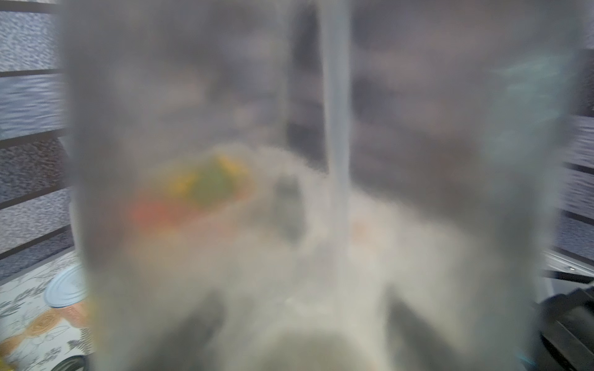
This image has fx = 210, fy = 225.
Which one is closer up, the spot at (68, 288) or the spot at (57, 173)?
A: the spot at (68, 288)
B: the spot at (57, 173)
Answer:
A
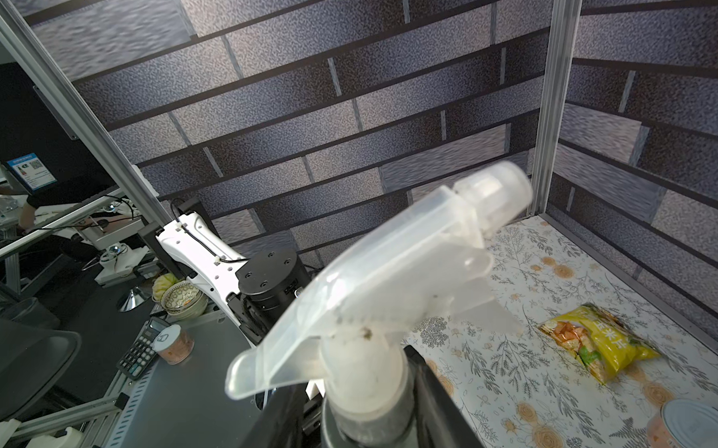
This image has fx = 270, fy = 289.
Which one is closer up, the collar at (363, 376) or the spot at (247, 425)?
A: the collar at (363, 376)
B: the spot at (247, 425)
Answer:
A
